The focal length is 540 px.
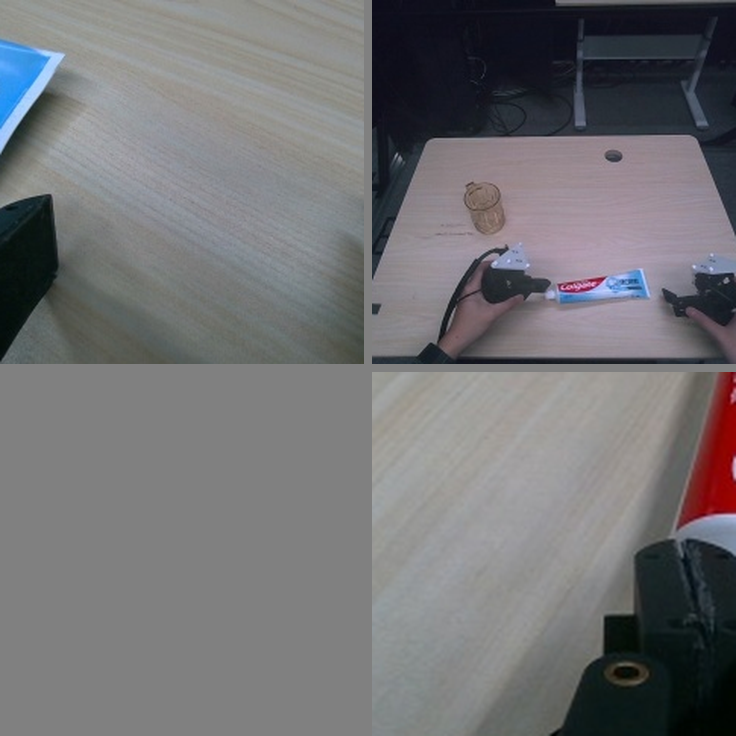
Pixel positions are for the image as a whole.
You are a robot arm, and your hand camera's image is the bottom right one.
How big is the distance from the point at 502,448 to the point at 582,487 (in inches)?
1.06

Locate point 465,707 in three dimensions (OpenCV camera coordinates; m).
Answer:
(-0.019, 0.034, 0.126)

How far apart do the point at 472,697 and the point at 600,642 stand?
32mm

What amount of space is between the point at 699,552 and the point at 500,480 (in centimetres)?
7.7

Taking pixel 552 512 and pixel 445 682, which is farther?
pixel 552 512

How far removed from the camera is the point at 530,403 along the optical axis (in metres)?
0.173

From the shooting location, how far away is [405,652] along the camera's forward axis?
132 millimetres

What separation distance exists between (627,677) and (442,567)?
8.1 cm

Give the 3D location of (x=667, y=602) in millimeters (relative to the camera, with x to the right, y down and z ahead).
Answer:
(18, 8, 84)

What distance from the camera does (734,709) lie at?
76 millimetres

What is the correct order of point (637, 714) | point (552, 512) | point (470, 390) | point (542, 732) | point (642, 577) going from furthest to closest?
point (470, 390) → point (552, 512) → point (542, 732) → point (642, 577) → point (637, 714)

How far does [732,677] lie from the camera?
7.5cm

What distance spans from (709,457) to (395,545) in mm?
82

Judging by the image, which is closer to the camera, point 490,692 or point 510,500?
point 490,692

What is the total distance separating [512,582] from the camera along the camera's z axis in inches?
5.58

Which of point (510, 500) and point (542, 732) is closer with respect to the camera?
point (542, 732)

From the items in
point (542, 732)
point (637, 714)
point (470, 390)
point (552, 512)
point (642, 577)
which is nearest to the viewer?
point (637, 714)

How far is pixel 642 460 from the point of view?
0.163 m

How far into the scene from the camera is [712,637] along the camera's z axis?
0.076 metres

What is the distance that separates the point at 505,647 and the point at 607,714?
0.072m

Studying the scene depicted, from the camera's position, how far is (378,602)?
138 mm

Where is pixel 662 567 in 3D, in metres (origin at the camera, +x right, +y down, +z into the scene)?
(0.019, 0.002, 0.094)

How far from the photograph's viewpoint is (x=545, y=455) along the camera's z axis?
16.3 cm
